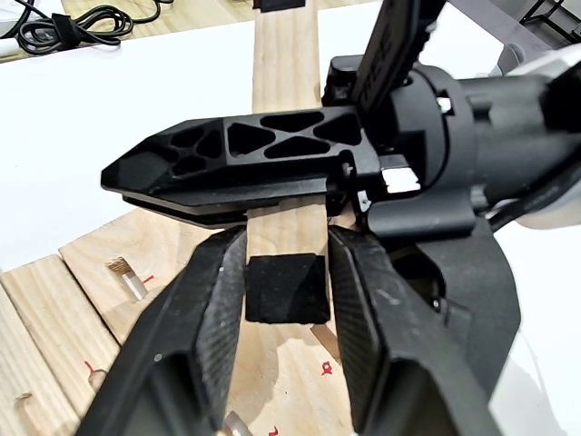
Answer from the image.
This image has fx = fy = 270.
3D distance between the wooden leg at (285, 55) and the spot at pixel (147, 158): 7 centimetres
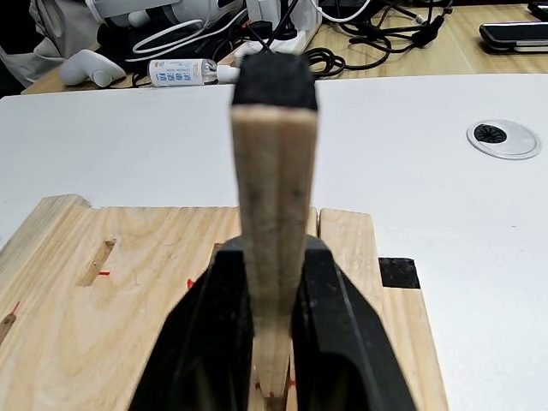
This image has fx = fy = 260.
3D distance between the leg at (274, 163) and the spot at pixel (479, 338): 17 centimetres
